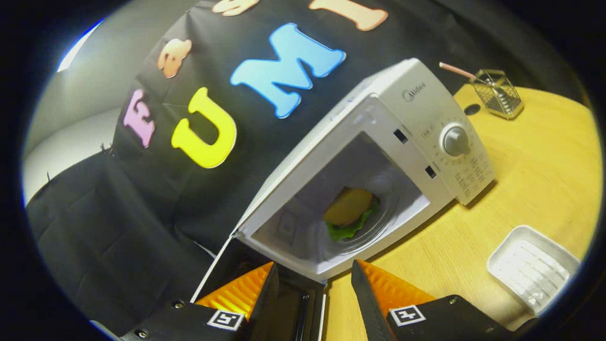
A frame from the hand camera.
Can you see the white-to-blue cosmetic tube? no
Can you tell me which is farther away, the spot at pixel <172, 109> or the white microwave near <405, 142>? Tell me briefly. I'd go with the spot at pixel <172, 109>.
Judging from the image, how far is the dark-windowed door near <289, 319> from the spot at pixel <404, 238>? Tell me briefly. Roughly 26.1 cm.
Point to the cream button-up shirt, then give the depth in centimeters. I can't find the cream button-up shirt in this picture.
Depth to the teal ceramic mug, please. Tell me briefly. I don't see any teal ceramic mug in this image.
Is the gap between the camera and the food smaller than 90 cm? yes
